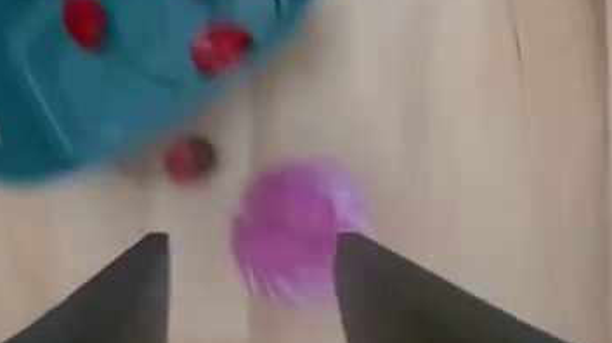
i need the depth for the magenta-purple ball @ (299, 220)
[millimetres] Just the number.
203
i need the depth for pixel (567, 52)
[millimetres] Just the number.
241
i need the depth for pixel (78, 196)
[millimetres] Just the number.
252
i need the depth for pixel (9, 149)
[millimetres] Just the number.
213
